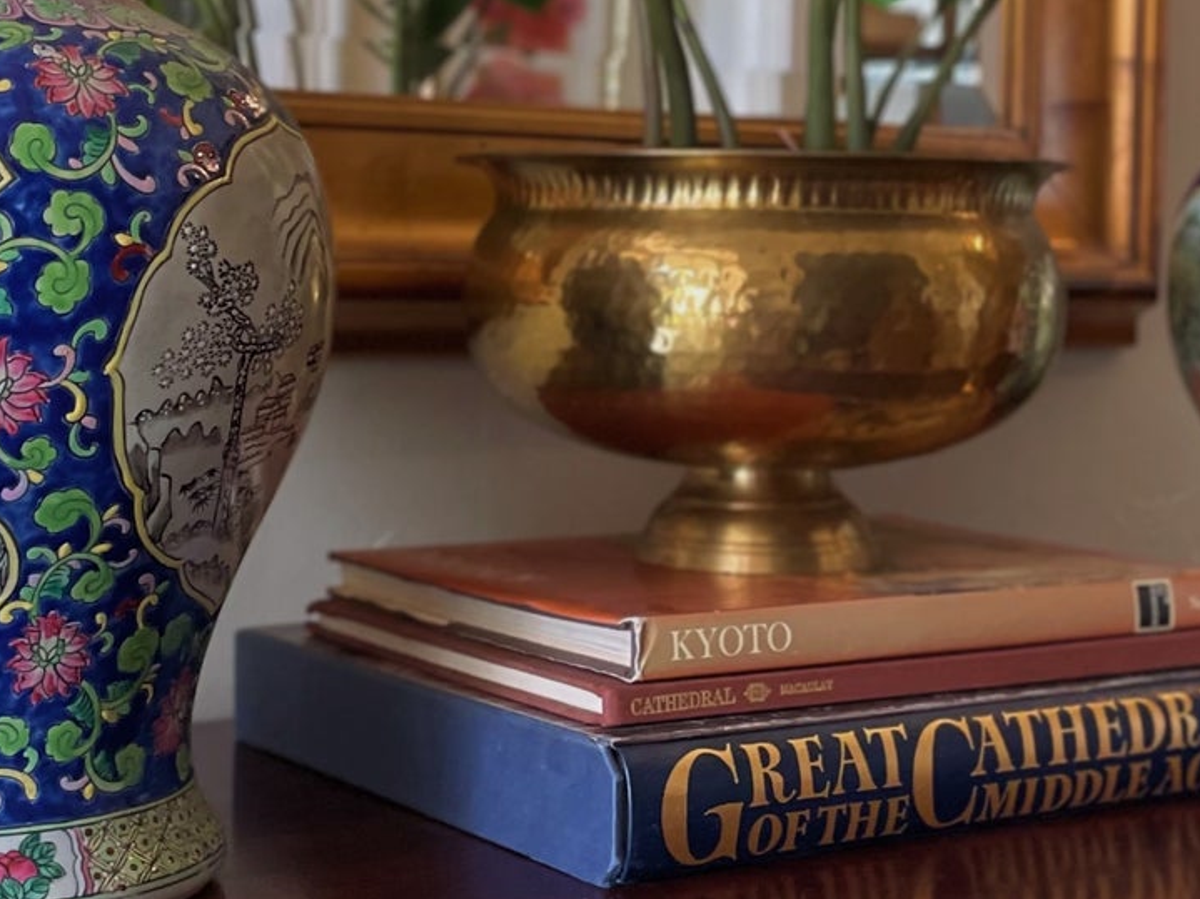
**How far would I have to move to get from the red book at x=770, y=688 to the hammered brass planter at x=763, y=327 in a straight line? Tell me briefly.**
Approximately 4.9 in.

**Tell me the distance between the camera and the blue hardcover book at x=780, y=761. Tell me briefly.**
The blue hardcover book at x=780, y=761 sits about 43.2 in away.

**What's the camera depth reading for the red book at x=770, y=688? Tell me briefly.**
About 43.8 in.

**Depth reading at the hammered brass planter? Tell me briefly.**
That's 45.8 in.

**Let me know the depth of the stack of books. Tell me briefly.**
43.9 in or so.

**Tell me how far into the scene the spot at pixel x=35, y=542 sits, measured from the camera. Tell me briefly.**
38.7 in or so.

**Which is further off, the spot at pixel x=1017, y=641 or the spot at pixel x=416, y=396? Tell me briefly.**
The spot at pixel x=416, y=396 is further away.

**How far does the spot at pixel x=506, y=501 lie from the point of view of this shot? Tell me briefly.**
Around 57.9 in.

